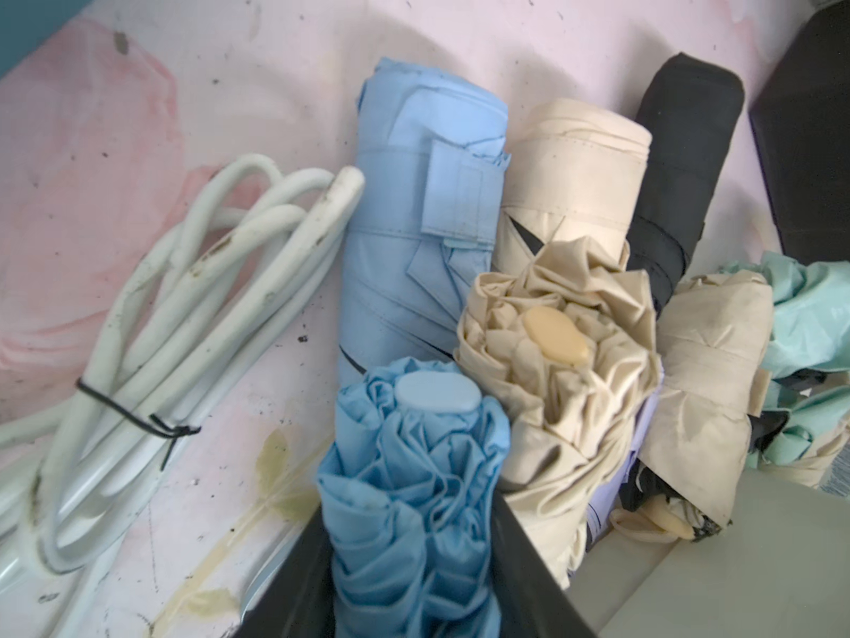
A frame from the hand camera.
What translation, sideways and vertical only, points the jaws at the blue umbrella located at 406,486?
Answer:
left 1 mm, up 26 mm
